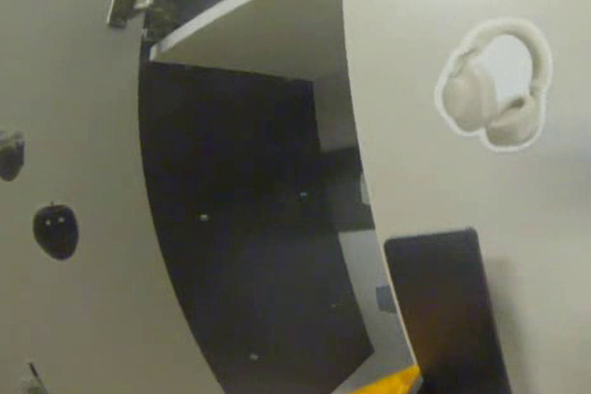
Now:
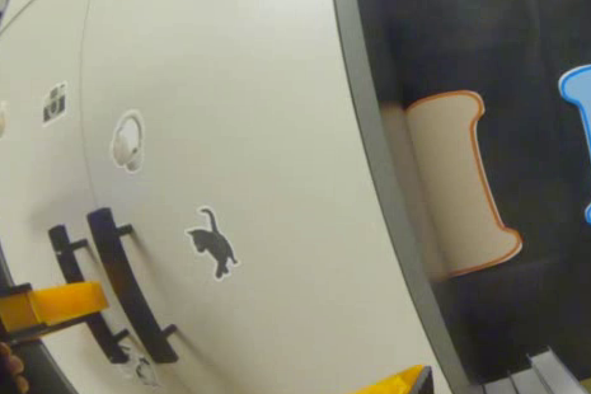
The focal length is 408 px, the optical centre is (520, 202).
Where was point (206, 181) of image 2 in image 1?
out of view
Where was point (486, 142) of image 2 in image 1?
out of view
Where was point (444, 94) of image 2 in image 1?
out of view
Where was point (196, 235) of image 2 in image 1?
out of view
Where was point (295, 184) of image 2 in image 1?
out of view
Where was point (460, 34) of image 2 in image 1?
out of view
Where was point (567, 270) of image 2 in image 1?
out of view
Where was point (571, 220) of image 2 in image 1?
out of view
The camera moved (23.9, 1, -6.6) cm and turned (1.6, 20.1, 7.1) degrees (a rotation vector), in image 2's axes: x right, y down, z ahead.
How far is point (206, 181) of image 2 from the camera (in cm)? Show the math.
Same point in image 1: out of view, so can't triangulate
Depth by eye ≈ 22.5 cm
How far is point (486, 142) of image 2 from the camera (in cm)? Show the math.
Same point in image 1: out of view, so can't triangulate
Depth by eye ≈ 61.0 cm
